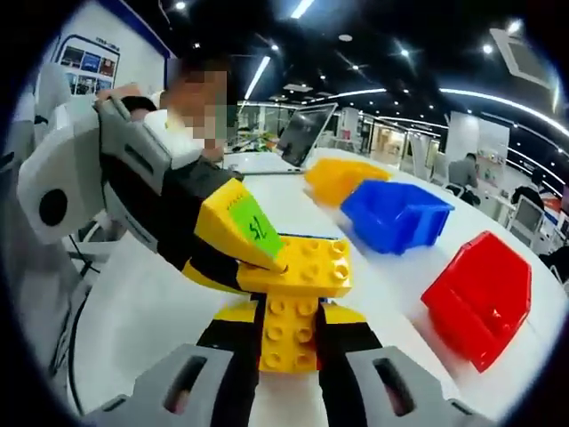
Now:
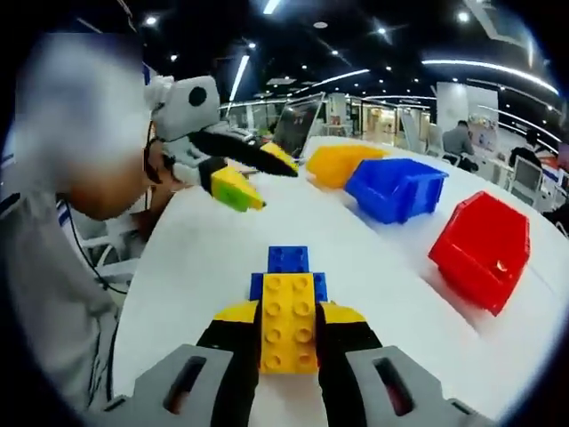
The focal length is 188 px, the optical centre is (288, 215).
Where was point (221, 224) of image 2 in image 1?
hidden
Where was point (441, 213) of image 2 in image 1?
[440, 249]
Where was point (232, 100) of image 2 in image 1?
[247, 99]
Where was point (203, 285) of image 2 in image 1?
[169, 289]
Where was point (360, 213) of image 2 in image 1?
[353, 236]
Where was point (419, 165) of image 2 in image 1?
[424, 194]
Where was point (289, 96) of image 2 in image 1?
[303, 104]
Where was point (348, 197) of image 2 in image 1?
[343, 217]
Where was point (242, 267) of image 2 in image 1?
hidden
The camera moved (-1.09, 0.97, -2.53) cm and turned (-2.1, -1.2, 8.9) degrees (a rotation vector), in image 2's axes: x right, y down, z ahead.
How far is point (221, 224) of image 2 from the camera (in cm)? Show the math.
In image 1: hidden, so can't triangulate
Estimated depth ≈ 30.0 cm
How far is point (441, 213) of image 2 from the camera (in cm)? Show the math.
In image 1: (440, 249)
Lens distortion: too large to triangulate
Estimated depth ≈ 27.9 cm
